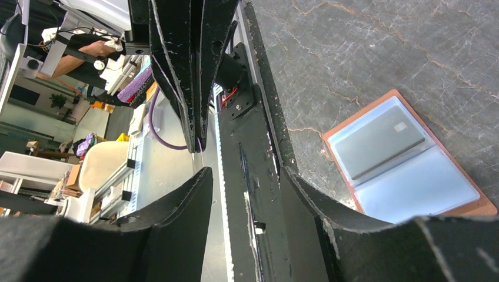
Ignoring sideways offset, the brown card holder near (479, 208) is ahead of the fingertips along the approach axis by 0.010 metres.
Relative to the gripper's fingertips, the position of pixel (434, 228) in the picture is lower.
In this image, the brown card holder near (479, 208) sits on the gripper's right.
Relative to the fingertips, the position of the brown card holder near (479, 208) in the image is lower.
